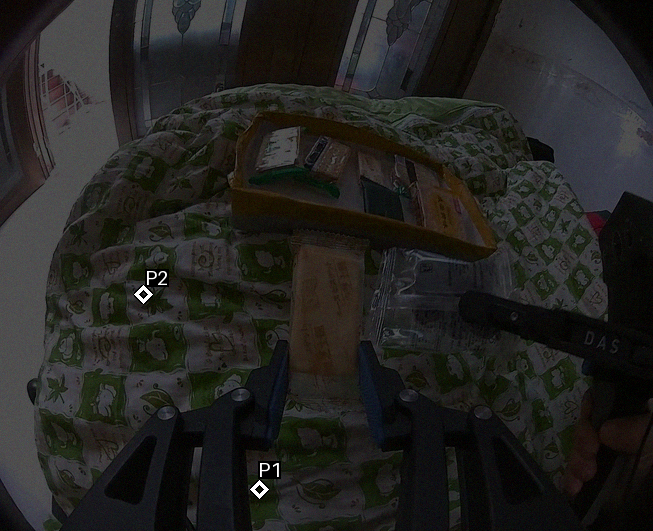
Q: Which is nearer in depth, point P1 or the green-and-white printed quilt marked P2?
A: point P1
